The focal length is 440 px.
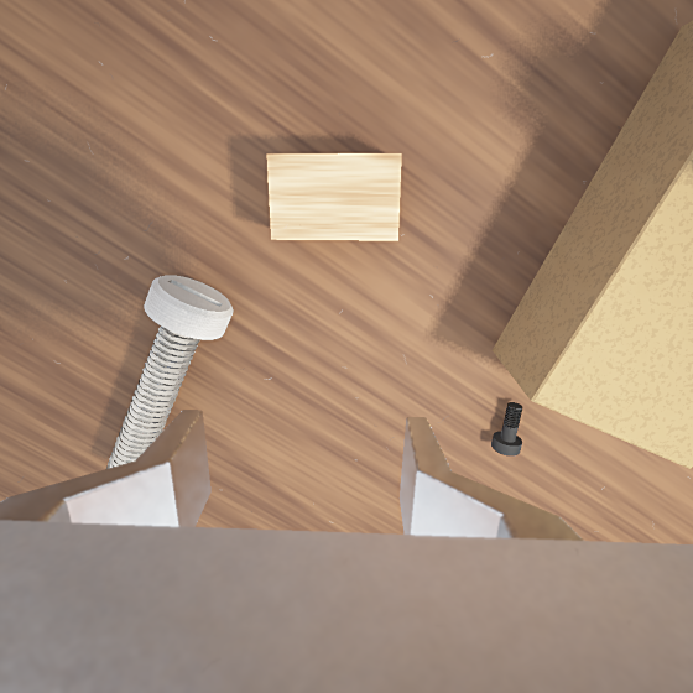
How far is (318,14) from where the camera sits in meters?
0.18

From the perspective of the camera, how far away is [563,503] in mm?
260

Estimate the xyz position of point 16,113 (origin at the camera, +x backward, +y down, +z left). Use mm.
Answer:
(-203, -107, 151)

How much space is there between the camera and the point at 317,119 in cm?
19.8

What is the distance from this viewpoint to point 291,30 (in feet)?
0.61

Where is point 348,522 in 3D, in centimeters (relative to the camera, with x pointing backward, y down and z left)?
(-27.2, 10.8, -0.1)

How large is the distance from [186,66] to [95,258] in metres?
0.10

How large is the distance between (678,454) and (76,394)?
0.972 ft

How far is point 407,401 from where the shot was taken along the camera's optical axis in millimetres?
243

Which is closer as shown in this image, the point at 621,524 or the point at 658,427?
the point at 658,427

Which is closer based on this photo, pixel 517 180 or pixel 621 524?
pixel 517 180

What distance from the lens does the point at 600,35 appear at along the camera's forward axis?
0.18m

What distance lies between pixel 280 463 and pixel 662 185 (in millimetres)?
220

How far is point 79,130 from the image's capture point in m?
0.20

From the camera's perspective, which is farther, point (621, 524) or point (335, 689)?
point (621, 524)

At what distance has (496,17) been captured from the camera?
183mm

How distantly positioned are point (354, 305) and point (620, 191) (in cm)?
12.2
